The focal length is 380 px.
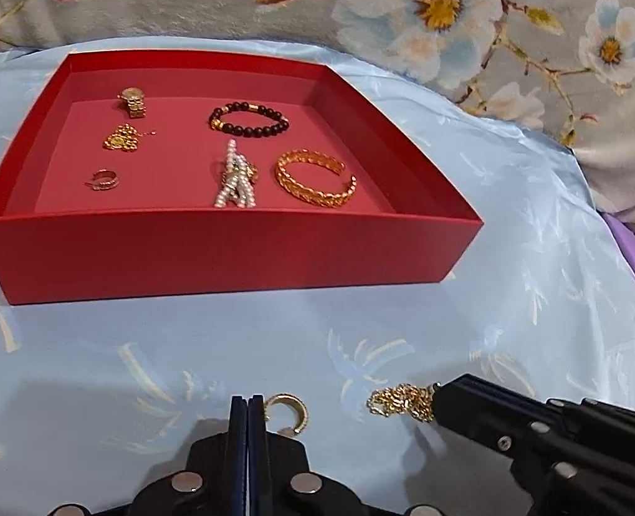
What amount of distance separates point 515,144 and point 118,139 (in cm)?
49.4

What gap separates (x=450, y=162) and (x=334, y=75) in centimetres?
13.9

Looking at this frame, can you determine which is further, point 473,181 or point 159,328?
point 473,181

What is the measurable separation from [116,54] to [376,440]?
0.338m

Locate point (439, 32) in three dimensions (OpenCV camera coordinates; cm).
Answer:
(17.3, -30.1, 43.2)

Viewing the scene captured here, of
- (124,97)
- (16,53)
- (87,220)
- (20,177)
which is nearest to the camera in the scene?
(87,220)

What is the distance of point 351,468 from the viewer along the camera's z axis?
0.128 meters

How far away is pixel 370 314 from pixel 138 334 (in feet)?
0.365

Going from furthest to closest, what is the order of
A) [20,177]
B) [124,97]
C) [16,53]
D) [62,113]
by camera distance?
[16,53] → [124,97] → [62,113] → [20,177]

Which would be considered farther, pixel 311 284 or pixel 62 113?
pixel 62 113

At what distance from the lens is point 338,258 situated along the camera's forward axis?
0.180m

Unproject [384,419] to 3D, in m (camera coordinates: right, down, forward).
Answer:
(0.030, 0.066, 0.149)

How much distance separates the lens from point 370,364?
6.62 inches

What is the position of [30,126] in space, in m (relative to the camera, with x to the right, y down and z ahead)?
(-0.151, -0.079, 0.159)

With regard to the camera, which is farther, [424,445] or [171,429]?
[424,445]

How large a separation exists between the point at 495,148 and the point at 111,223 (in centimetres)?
45.4

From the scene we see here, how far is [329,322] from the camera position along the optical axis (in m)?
0.179

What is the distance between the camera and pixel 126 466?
101 millimetres

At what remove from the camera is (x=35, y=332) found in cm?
12.2

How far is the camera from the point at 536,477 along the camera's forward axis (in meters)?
0.095

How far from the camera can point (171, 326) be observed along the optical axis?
149 millimetres

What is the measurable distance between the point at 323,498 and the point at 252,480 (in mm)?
18

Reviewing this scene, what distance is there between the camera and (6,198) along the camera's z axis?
0.125 meters
